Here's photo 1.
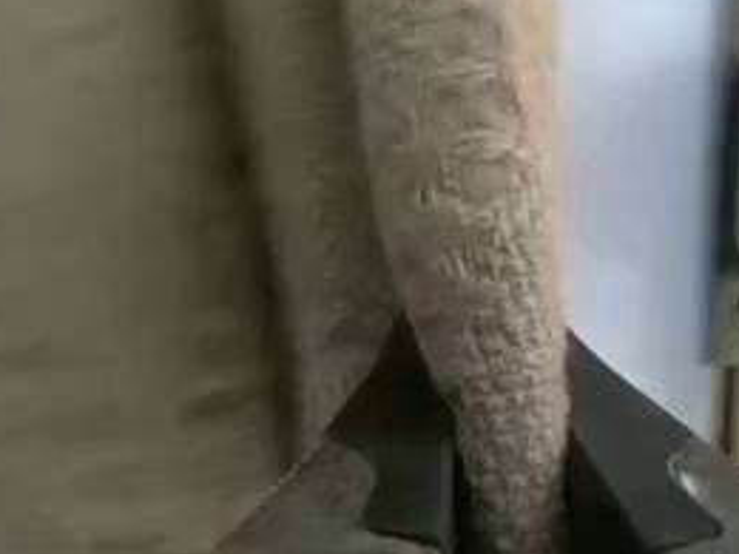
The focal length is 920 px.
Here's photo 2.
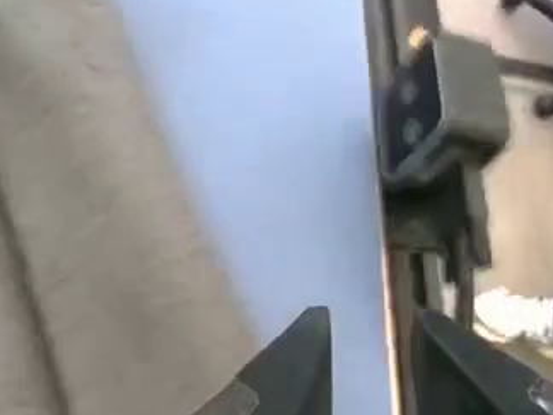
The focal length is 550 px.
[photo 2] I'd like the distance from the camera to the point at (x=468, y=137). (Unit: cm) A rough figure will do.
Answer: 18
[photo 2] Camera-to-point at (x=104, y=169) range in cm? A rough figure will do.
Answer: 19
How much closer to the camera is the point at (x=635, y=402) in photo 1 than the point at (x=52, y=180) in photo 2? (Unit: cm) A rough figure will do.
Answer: 10
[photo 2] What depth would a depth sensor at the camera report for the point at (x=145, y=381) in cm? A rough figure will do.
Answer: 16
